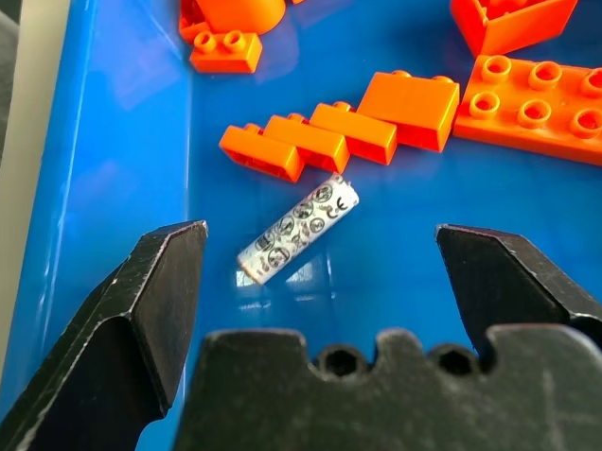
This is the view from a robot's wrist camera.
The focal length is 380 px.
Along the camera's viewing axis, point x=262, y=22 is 17.0 centimetres out.
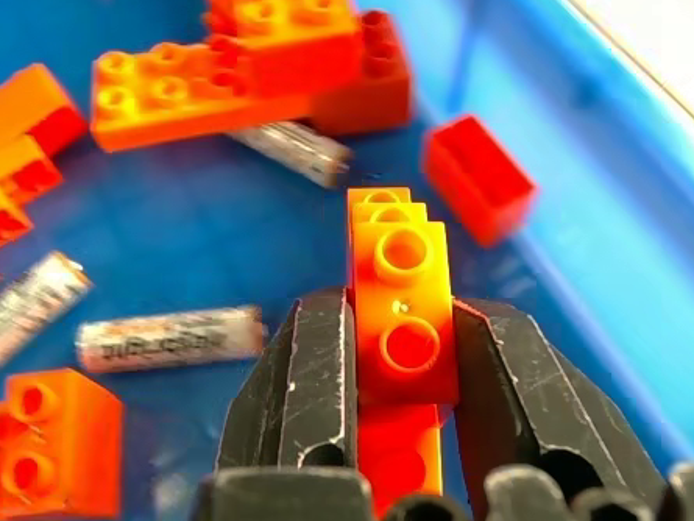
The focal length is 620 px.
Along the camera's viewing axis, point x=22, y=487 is 12.6 centimetres out.
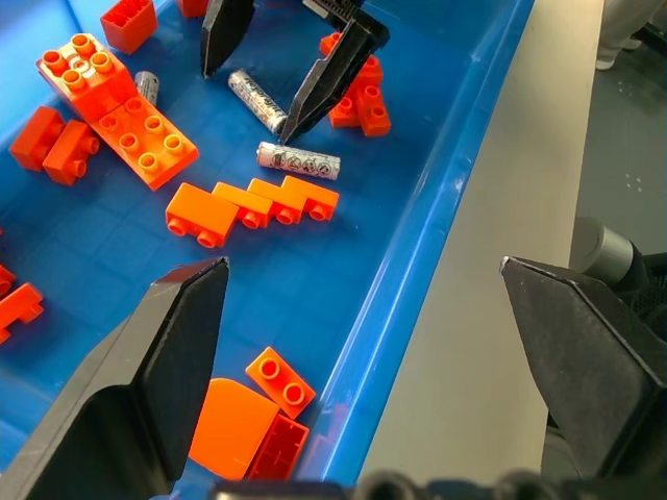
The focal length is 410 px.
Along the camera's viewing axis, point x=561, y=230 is 23.8 centimetres out.
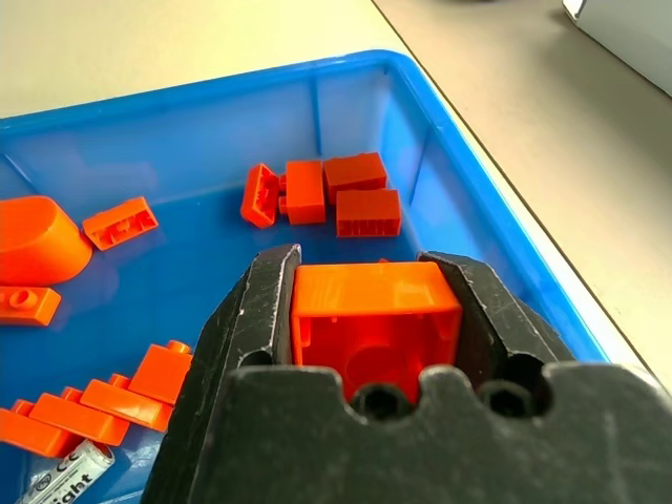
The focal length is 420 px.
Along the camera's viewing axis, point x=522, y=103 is 28.0 centimetres out.
